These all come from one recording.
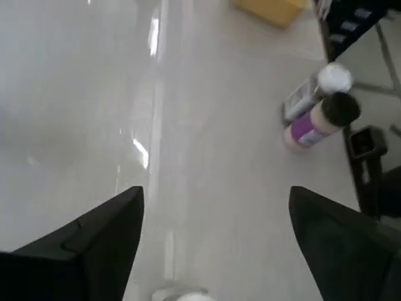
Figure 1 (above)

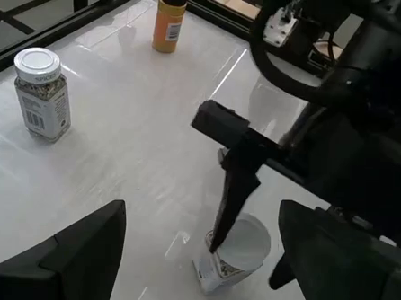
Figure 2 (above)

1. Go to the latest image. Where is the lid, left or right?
left
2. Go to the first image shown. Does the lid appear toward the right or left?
right
